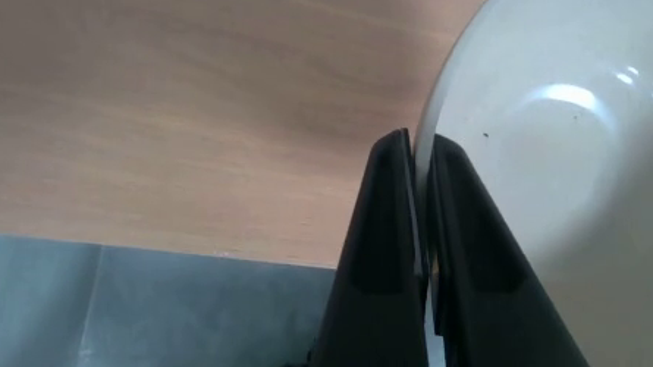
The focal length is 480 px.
1. Give me the range from the camera to pixel <8, 298>. Reply in plain English.
From the lens, pixel <8, 298> is about 59.2 cm away.
2. Tell me how far into the scene pixel <156, 304> sits, measured from the camera. Reply in plain English.
From where the picture was taken, pixel <156, 304> is about 95.1 cm away.
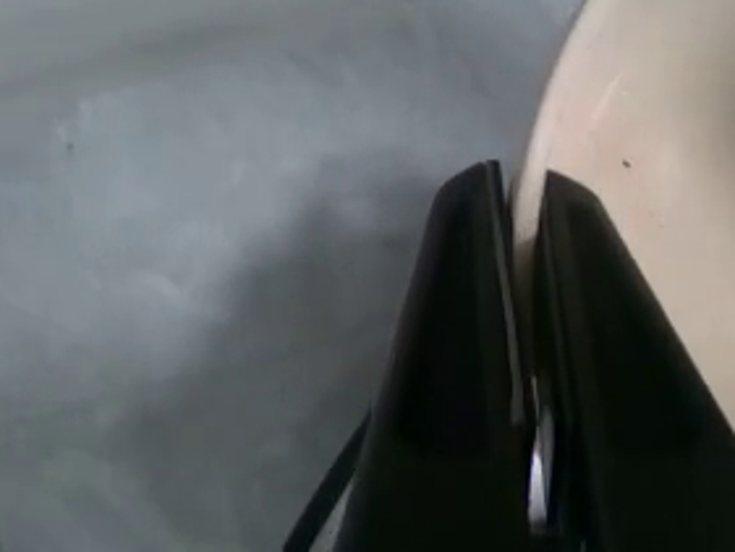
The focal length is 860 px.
3. Give me the range from the camera to pixel <697, 215>. Reply in plain English.
From the lens, pixel <697, 215> is about 15.8 cm away.
4. Tell me how far into the scene pixel <281, 64> sits, measured from the camera. Reply in plain English.
From where the picture was taken, pixel <281, 64> is about 70.6 cm away.
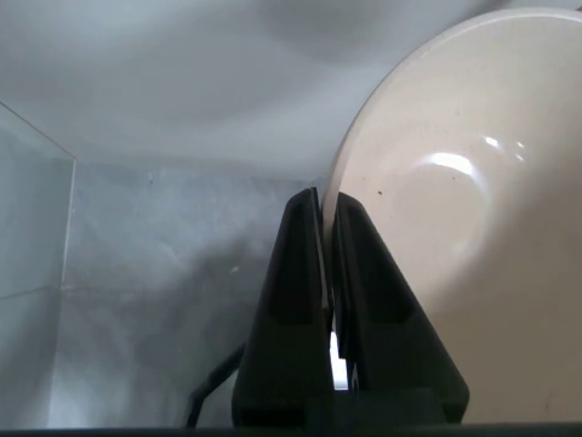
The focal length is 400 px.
5. Give me the range from the camera to the bowl at <514, 206>. Reply in plain English.
From the lens, the bowl at <514, 206> is about 17.7 cm away.
6. Tell me how far into the scene pixel <560, 230> sits, measured from the camera. Reply in plain English.
From where the picture was taken, pixel <560, 230> is about 16.9 cm away.
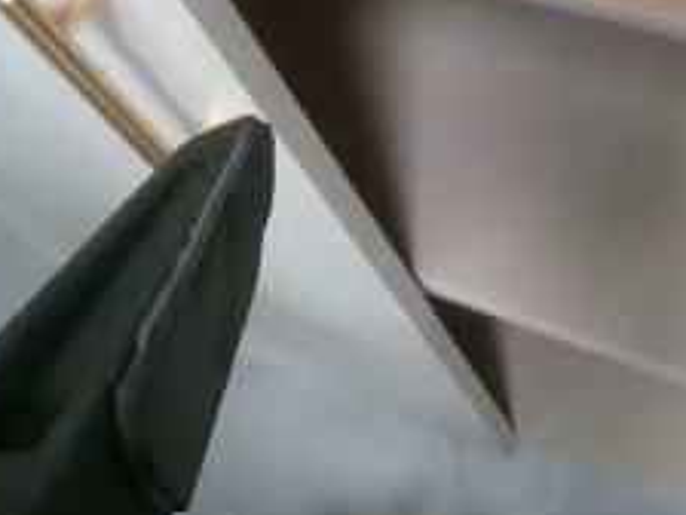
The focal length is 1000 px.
7. Give me the range from the camera to the brass handle at <81, 59>. Reply in plain English.
From the lens, the brass handle at <81, 59> is about 36.6 cm away.
8. Tell me how far into the scene pixel <329, 121> sits, measured from the camera. Reply in plain English.
From where the picture was taken, pixel <329, 121> is about 63.5 cm away.
